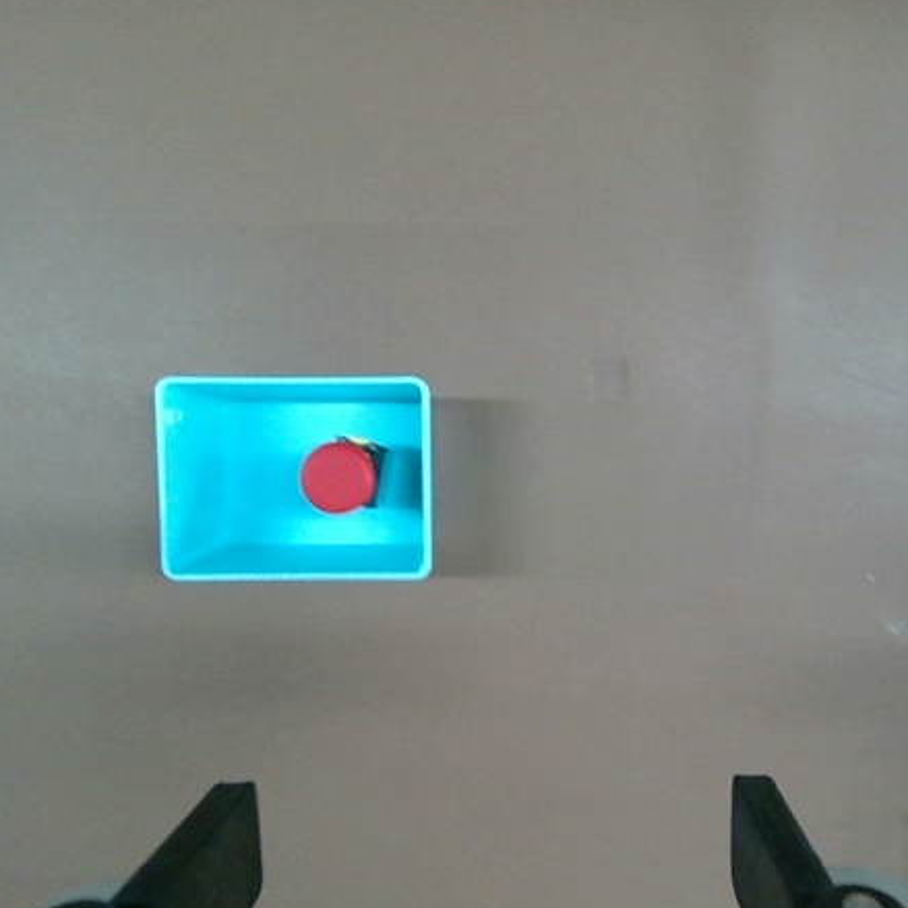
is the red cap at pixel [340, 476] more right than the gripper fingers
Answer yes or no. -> No.
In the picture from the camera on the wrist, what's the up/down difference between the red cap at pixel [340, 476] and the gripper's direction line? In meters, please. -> Up by 0.049 m.
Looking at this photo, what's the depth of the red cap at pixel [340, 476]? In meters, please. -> 0.418 m.
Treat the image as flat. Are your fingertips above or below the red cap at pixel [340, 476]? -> Below.
